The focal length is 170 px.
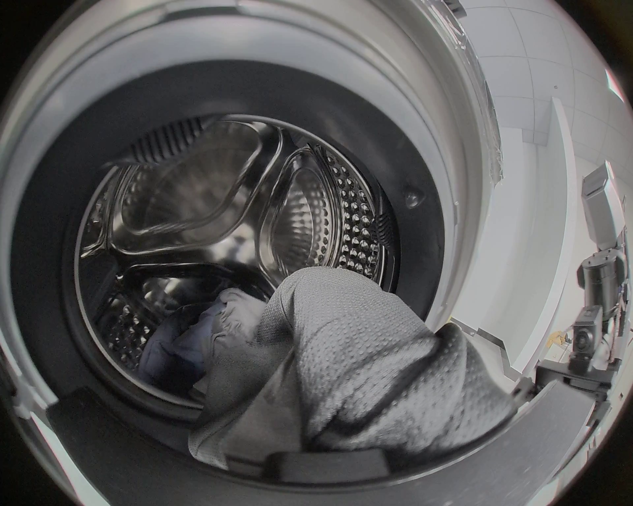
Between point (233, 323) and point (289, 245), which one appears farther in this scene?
point (289, 245)

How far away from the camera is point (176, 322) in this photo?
240 mm

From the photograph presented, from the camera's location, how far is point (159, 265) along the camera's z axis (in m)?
0.241

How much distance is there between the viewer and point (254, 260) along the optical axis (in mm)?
319

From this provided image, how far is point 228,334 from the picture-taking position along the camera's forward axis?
189mm

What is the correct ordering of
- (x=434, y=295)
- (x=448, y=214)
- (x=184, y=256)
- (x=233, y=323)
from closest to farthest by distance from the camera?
(x=448, y=214), (x=434, y=295), (x=233, y=323), (x=184, y=256)

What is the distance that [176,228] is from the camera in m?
0.242

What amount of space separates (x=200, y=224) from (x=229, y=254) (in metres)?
0.075

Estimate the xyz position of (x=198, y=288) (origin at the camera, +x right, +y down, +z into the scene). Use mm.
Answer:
(-235, 73, 300)

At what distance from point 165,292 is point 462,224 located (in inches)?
18.69

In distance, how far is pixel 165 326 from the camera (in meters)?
0.221

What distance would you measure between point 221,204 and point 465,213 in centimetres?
33.6

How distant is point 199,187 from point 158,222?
3.79 inches

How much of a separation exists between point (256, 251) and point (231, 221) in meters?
0.073

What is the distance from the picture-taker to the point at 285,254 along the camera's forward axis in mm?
356

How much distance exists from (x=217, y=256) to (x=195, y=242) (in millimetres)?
46

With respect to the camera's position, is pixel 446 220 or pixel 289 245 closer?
pixel 446 220

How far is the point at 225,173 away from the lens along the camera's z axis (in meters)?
0.260

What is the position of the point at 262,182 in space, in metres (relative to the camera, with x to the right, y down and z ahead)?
(-0.095, -0.128, 0.292)

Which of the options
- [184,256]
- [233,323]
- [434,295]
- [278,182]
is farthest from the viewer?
[278,182]

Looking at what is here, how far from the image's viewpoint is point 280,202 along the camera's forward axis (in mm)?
325

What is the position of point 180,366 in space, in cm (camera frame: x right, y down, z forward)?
(-19.1, 16.2, 17.5)

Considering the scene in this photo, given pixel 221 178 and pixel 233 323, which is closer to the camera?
pixel 233 323
